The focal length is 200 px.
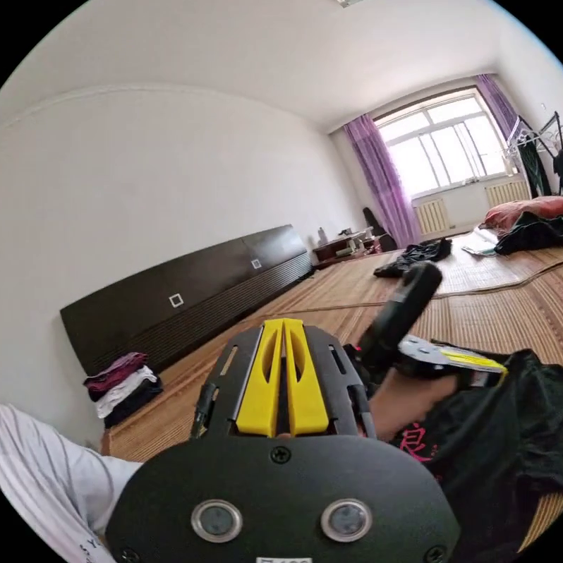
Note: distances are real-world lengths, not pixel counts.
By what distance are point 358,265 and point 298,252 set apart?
0.897m

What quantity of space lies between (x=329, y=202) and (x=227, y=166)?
198.4 centimetres

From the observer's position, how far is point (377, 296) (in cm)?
87.5

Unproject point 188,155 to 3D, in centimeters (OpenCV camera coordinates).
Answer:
(-95.3, -130.3, 170.5)

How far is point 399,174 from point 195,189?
4.085 meters

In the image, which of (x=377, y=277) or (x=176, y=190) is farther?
(x=176, y=190)

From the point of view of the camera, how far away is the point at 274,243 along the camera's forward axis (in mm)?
2187

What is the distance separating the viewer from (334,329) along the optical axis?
765mm

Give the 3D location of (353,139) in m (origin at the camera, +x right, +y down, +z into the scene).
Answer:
(1.640, -3.330, 3.837)

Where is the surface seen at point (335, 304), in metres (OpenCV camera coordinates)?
(0.279, 0.116, 1.003)

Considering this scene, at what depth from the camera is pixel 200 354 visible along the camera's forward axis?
113.9 cm

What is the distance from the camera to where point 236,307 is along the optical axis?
168.2 centimetres

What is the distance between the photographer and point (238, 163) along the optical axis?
2.117 m

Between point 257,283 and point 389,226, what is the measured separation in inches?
143.37

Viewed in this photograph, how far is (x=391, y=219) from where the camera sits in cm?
393.6

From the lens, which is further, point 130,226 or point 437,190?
point 437,190

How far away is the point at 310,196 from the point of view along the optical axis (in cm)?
297.4

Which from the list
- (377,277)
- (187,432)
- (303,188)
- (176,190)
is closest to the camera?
(187,432)

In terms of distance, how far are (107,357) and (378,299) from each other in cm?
166.4

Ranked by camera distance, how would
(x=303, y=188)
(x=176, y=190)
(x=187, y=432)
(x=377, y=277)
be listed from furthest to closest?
(x=303, y=188)
(x=176, y=190)
(x=377, y=277)
(x=187, y=432)

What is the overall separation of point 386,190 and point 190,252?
4.169 meters

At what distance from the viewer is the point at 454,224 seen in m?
3.178
